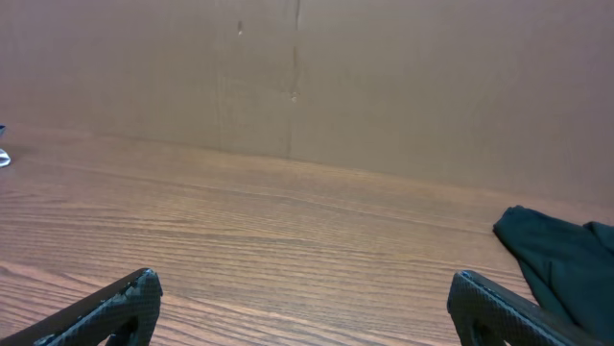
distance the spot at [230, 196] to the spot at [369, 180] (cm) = 26.2
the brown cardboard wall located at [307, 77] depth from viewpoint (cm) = 56.6
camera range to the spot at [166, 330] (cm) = 27.8
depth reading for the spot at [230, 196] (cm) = 49.4
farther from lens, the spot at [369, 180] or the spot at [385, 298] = spot at [369, 180]
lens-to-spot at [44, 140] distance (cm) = 61.7
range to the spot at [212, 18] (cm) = 54.2
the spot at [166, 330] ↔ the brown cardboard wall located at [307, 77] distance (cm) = 44.5
